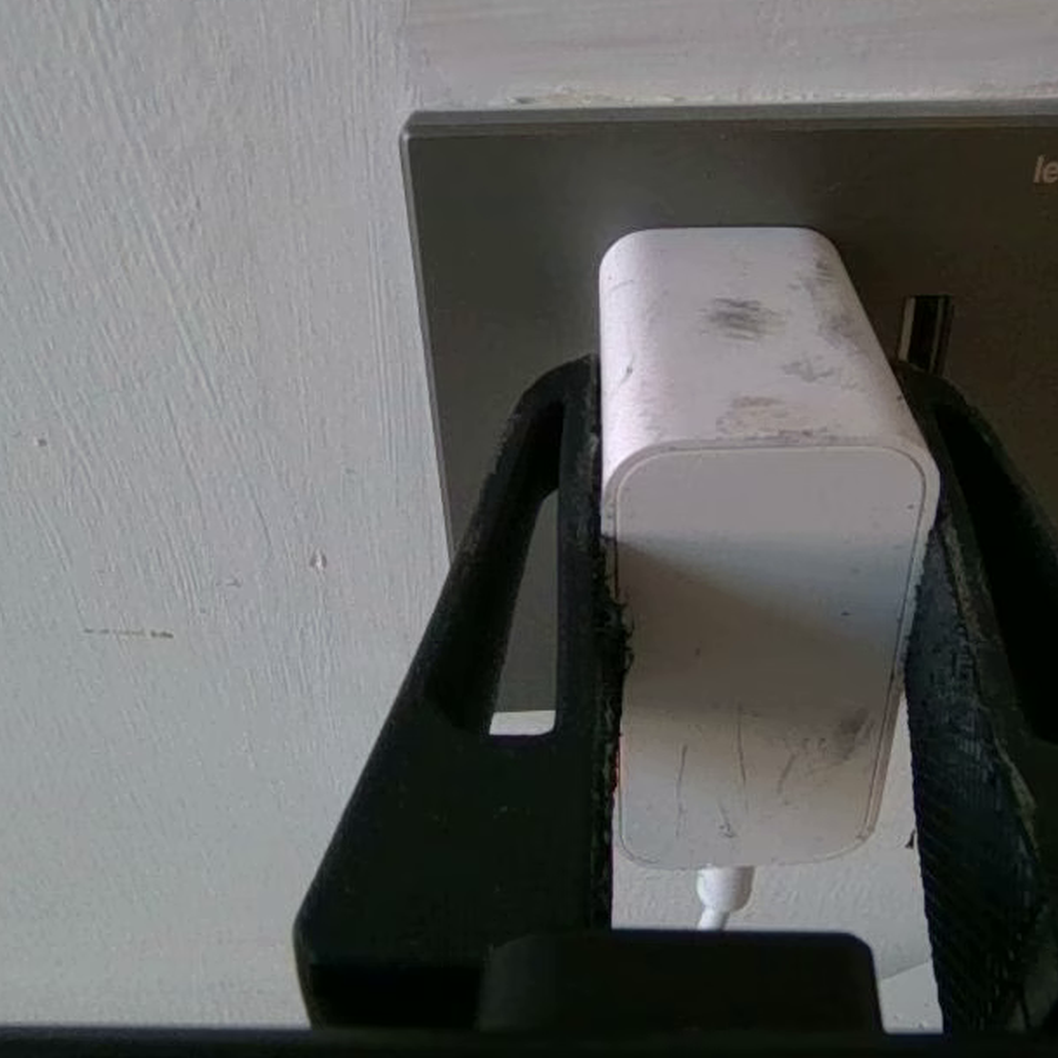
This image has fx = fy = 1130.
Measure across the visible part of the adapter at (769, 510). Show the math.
Real size ≈ 7.0 cm
Edges: (765, 227), (776, 865)
Size in the image = √((776 − 765)² + (865 − 227)²) = 638 px
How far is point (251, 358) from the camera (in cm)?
14.3
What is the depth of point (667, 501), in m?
0.098
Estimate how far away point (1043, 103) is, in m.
0.127
